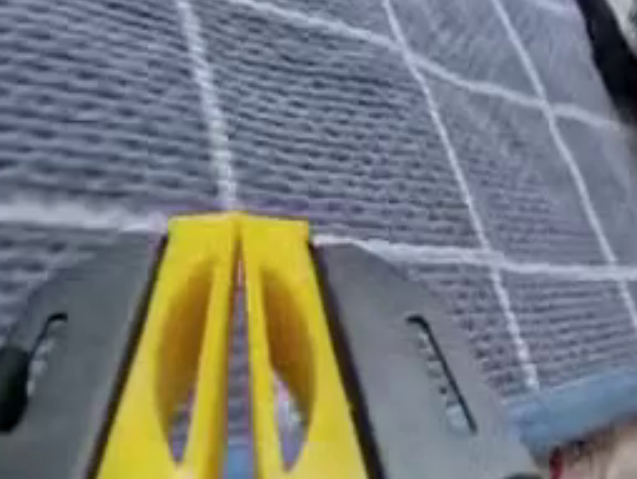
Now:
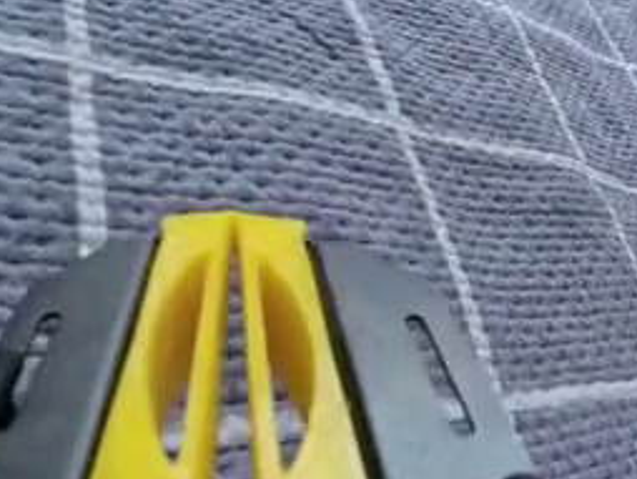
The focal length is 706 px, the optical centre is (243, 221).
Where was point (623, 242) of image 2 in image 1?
[435, 121]
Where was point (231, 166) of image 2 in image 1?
out of view
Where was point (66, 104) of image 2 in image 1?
out of view
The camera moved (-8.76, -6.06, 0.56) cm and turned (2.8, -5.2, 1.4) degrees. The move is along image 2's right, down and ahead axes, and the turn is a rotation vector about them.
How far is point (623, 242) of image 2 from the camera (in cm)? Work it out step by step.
Same point in image 1: (435, 121)
Lens distortion: too large to triangulate
Estimated depth ≈ 42.1 cm
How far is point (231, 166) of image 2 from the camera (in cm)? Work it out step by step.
Same point in image 1: out of view, so can't triangulate
Estimated depth ≈ 28.6 cm
